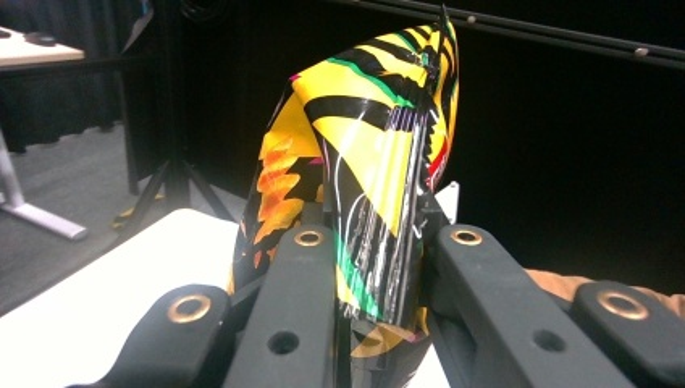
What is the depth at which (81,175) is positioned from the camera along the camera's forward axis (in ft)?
6.03

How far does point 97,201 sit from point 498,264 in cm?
201.2

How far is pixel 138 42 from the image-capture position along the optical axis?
122.2 centimetres

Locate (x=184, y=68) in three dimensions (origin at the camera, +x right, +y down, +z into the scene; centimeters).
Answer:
(-63.5, -50.6, 140.5)

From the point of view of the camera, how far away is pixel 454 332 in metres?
0.07

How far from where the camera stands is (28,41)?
116.0 centimetres

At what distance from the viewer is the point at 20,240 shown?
138.0 cm

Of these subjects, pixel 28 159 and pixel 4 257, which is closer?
pixel 4 257

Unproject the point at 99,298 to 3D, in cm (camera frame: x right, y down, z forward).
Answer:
(-31.0, 13.2, 44.3)

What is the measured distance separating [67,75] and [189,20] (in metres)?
0.47

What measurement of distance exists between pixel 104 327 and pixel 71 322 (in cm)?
3.8

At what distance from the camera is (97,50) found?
7.089 feet

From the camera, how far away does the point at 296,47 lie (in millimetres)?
1195

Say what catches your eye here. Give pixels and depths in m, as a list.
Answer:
- folded foil [380, 201]: 0.085 m

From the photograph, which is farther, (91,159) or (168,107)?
(91,159)

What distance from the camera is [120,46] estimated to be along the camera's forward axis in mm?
2266

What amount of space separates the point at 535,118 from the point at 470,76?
218mm

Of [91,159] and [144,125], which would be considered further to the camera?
[91,159]
